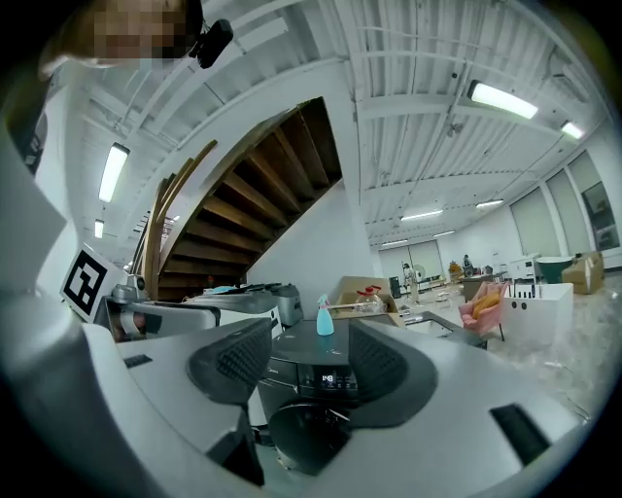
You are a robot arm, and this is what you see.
How far away from the viewer does the display at x=328, y=378 sit? Approx. 0.4 m
What distance is point x=306, y=241 from the camera at? Approx. 2.1 m
Point x=320, y=330 is how far from the display at x=328, y=378? Approx. 0.3 m
In the actual world, point x=306, y=241 is how far from point x=262, y=114? Approx. 1.6 m
How far from point x=426, y=189 is point x=432, y=159? Approx. 0.9 m
i need the depth for point x=320, y=330 Approx. 0.7 m
Is the camera closer to point x=433, y=161 than to point x=426, y=189? (Y/N) Y
